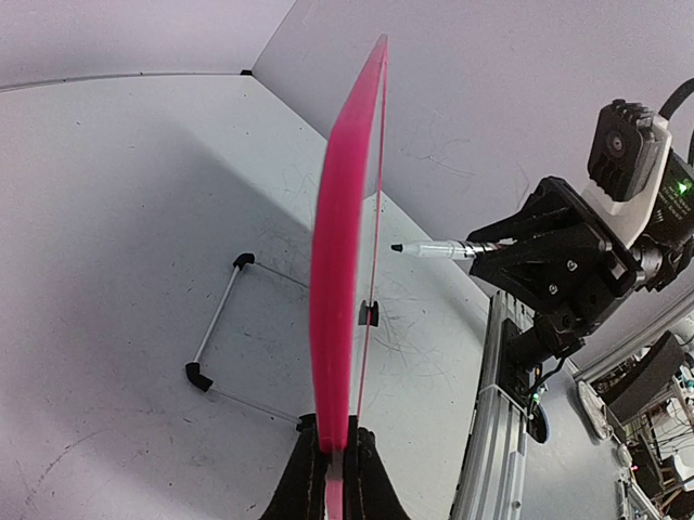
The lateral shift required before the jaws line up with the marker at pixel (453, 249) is 2.3 inches to the right.
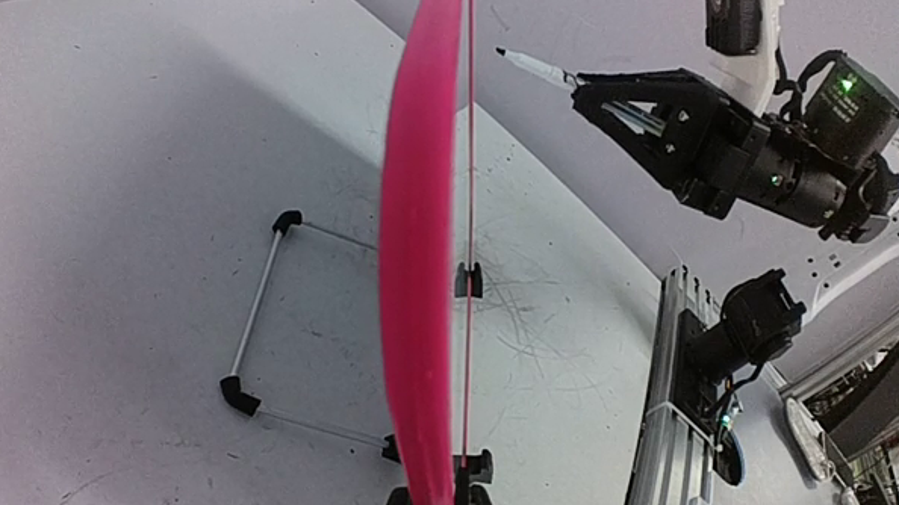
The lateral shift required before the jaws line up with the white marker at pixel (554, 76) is 2.5 inches to the right.
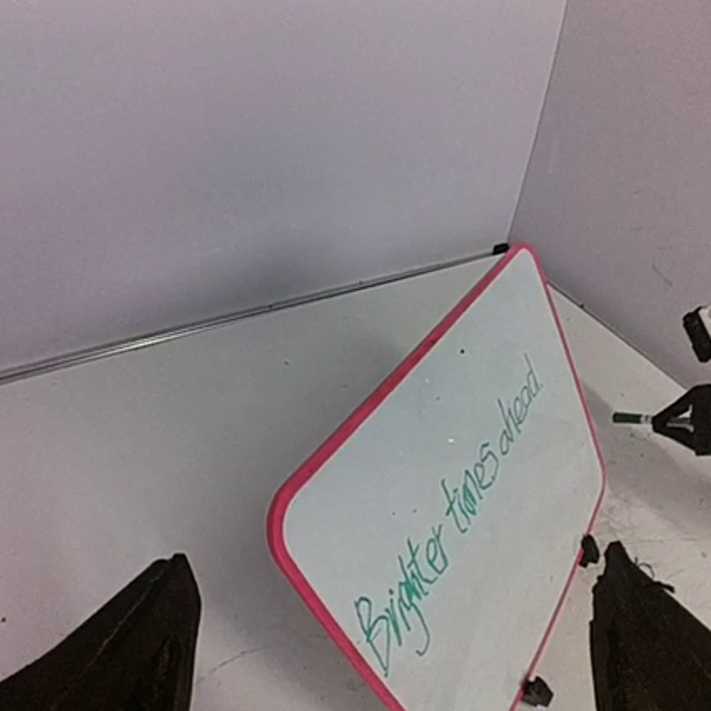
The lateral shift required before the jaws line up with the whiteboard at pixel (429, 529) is 0.7 inches to the right.
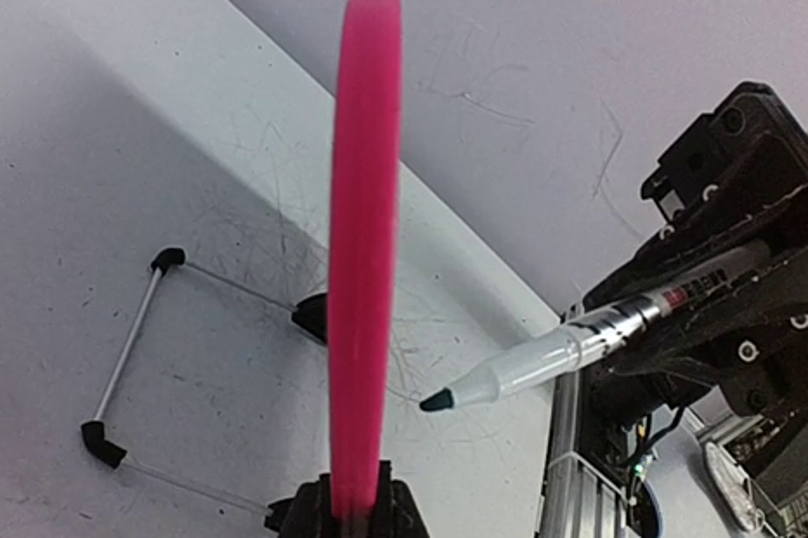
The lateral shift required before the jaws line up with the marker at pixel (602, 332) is 2.0 inches to the right.
